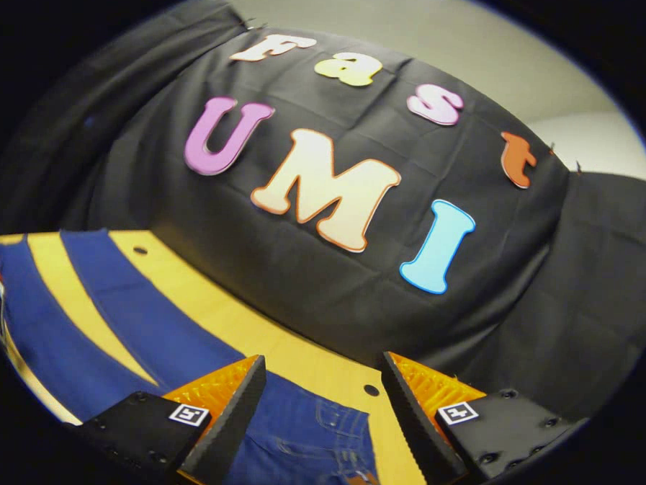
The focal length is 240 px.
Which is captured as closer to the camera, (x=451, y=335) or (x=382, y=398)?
(x=382, y=398)

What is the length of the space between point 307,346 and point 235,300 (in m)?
0.281

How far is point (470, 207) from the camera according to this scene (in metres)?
0.626

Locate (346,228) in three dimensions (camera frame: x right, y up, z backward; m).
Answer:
(0.065, 0.045, -0.630)

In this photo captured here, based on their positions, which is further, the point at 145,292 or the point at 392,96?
the point at 392,96

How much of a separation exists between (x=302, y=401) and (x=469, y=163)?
90.0 cm

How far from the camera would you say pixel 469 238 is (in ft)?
2.070

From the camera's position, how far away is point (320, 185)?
62.3 cm

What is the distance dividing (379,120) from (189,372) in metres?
0.869

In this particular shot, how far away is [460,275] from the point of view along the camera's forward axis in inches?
25.03

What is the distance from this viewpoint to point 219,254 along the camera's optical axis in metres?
0.674

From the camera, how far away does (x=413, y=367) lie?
10.8cm

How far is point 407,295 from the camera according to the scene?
642 millimetres

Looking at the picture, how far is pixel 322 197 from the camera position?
24.61 inches

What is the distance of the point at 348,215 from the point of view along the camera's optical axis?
2.057ft

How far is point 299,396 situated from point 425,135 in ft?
2.890

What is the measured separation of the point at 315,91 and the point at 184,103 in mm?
527

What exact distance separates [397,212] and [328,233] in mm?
209

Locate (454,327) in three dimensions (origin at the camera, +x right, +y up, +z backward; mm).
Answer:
(468, -335, -669)

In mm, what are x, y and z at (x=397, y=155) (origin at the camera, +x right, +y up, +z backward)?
(221, 298, -620)
